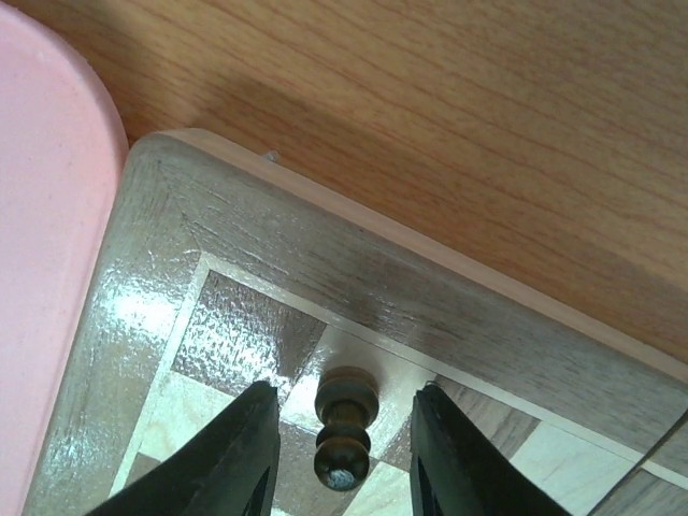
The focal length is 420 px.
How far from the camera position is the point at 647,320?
121 mm

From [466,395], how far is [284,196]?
0.213 feet

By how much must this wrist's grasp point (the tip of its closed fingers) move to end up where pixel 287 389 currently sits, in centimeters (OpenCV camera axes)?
(-1.5, -0.1, 1.1)

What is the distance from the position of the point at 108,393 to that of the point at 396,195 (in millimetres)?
93

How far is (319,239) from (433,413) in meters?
0.042

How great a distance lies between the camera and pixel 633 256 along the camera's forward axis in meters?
0.115

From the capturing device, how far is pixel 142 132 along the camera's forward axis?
11.1 centimetres

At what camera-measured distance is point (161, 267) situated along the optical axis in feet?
0.319

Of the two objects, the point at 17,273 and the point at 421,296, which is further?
the point at 17,273

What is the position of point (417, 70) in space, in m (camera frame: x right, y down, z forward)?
(0.018, -0.046, 0.102)

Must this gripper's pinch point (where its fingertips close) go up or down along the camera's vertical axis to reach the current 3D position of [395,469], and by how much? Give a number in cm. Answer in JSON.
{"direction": "down", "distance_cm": 2.3}

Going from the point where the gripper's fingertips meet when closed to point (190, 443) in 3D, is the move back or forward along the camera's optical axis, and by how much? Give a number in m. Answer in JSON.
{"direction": "back", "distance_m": 0.031}

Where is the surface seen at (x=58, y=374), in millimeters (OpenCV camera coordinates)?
(-92, 38, 135)

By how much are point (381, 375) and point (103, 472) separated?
0.284ft

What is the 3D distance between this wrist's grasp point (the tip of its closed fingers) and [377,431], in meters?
0.019

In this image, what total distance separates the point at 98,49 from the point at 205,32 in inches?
1.12

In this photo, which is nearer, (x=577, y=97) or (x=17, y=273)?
(x=577, y=97)

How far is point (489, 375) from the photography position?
0.101 meters

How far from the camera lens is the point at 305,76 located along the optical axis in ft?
0.343

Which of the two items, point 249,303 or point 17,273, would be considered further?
point 17,273

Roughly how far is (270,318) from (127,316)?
3.6 cm

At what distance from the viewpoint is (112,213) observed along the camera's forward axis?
0.310 ft

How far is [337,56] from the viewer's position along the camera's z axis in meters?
0.102

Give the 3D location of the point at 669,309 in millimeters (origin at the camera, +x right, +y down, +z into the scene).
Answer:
(93, 15, 119)

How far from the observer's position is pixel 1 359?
0.134 metres
